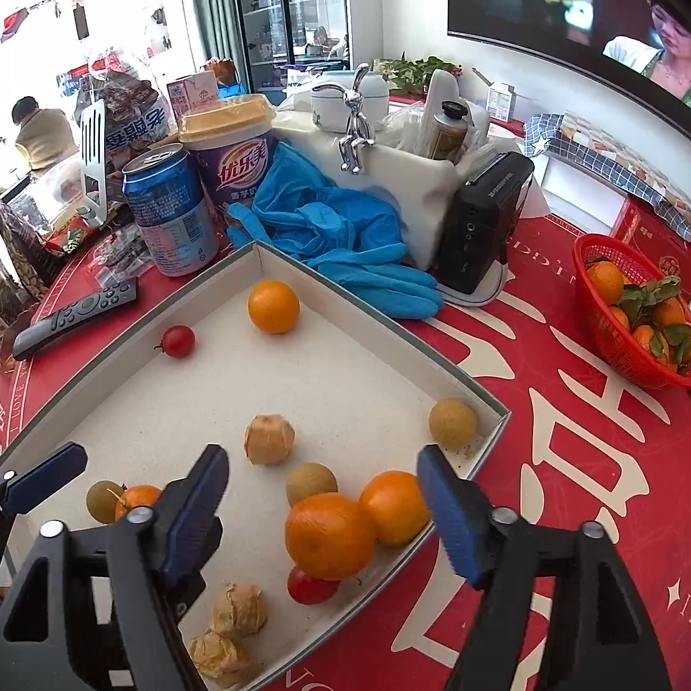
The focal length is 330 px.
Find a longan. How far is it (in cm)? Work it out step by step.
Position in the image: (311, 482)
Edge pixels: (285, 489), (333, 473)
Size in pixels = √((333 - 285)² + (489 - 473)²) = 51 px
Physical size ≈ 2.4 cm
Depth = focal length · physical size / size in pixels = 330 · 2.4 / 51 = 15.5 cm
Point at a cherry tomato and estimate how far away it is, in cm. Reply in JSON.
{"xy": [311, 584], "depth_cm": 12.0}
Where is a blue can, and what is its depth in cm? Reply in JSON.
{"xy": [170, 212], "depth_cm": 21.7}
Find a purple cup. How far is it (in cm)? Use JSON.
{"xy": [234, 154], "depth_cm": 21.1}
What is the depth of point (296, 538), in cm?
11.6
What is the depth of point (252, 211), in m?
0.239
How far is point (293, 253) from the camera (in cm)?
24.4
